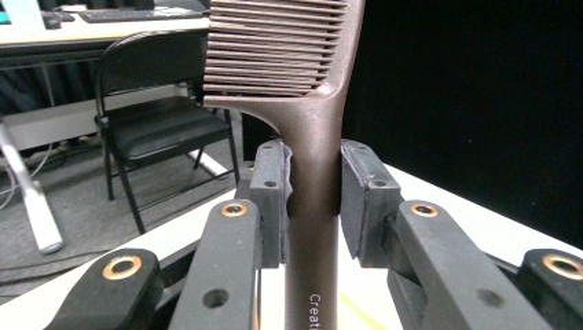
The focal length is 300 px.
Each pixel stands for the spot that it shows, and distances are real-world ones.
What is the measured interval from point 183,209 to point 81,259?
16.02 inches

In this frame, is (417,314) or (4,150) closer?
(417,314)

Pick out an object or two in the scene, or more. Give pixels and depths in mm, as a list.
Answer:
- brown comb [312,103]: 96 mm

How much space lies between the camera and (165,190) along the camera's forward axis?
1443mm

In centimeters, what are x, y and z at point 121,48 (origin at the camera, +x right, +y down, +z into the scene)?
(-42.6, -29.2, 74.2)

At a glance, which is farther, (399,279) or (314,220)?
(314,220)

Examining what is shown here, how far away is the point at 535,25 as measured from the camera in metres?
0.743

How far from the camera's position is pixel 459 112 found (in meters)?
0.938

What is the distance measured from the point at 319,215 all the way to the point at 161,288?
0.053 meters

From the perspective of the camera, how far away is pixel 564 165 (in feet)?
2.604

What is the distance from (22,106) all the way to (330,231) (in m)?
1.852

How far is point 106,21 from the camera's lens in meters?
0.963

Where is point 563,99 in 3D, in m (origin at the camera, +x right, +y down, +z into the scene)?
(0.687, -0.166, 0.750)

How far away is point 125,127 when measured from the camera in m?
1.018

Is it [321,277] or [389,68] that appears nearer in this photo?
[321,277]

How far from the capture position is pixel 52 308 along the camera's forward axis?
0.283 meters

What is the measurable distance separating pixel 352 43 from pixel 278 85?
2.8 cm

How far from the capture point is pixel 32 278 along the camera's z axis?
1014 mm
